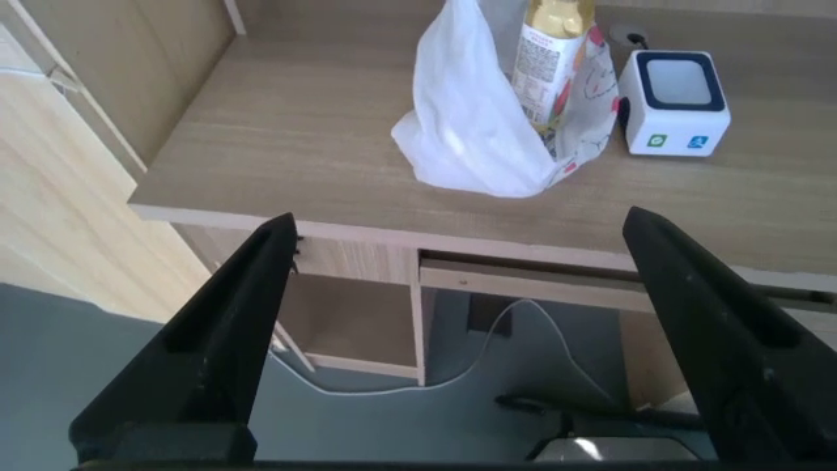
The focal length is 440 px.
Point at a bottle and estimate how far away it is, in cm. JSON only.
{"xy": [547, 77], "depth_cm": 45.0}
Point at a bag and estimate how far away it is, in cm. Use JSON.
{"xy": [468, 141], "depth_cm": 41.1}
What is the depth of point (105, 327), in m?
1.158
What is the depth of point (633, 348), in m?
1.001
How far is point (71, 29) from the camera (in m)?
0.407
